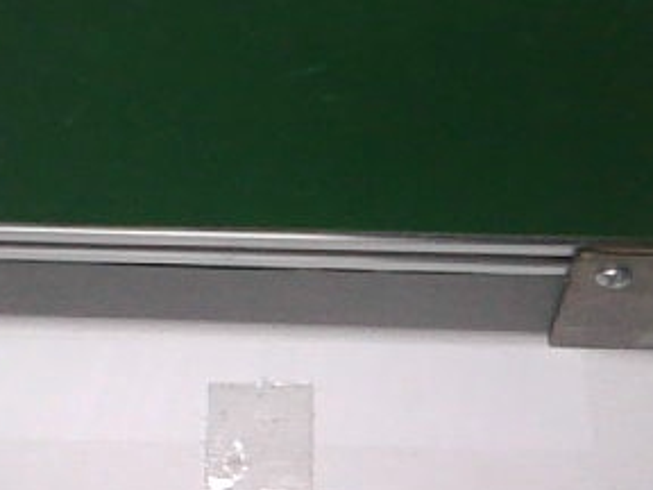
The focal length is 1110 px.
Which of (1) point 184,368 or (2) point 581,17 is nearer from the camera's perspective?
(2) point 581,17

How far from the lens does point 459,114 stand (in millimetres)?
262

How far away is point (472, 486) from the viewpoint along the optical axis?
0.30m

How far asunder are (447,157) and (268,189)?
0.04 m

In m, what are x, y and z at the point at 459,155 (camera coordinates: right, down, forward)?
(0.030, -0.020, 0.259)

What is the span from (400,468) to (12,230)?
4.78 inches

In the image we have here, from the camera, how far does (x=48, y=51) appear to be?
276 mm

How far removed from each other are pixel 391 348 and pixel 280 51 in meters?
0.09

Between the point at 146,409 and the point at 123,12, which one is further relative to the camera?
the point at 146,409

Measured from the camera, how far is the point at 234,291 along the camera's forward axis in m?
0.32

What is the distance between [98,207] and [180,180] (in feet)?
0.07

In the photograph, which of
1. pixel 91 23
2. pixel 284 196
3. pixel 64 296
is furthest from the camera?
pixel 64 296

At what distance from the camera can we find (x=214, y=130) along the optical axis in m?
0.27

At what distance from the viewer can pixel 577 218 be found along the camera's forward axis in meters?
0.25

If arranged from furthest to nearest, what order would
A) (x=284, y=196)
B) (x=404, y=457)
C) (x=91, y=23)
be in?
1. (x=404, y=457)
2. (x=91, y=23)
3. (x=284, y=196)

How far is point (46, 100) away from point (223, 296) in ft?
0.27

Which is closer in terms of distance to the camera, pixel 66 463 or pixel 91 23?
pixel 91 23

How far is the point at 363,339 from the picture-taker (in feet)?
1.04

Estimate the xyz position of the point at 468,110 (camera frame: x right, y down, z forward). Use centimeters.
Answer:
(3.3, -3.1, 26.2)

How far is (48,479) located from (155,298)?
0.196ft

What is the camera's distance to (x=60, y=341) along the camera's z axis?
12.70 inches

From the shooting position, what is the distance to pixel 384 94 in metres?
0.27

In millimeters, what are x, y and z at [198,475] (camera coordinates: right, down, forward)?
(-35, 64, 305)
